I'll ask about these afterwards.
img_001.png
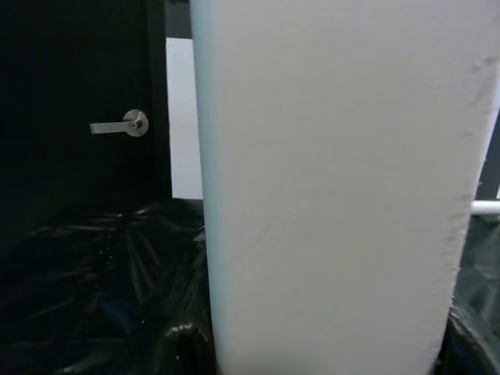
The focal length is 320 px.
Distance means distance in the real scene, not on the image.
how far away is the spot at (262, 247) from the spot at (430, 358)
about 4.1 cm
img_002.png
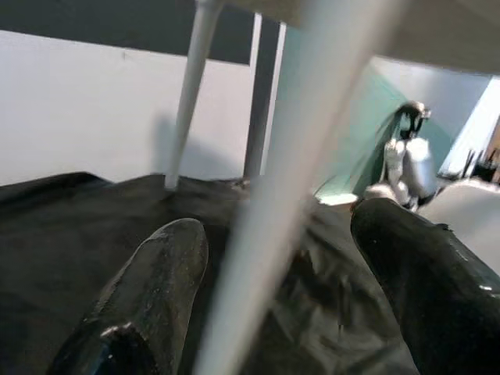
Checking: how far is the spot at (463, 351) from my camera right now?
about 5.9 cm
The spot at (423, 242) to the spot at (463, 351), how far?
about 2.3 cm
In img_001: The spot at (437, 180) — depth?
about 5.7 cm
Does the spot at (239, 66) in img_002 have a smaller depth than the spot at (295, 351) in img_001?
no
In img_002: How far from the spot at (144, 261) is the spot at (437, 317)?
about 6.4 cm
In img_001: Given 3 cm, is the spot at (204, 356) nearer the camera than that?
no
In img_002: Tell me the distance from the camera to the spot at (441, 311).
about 6.3 cm
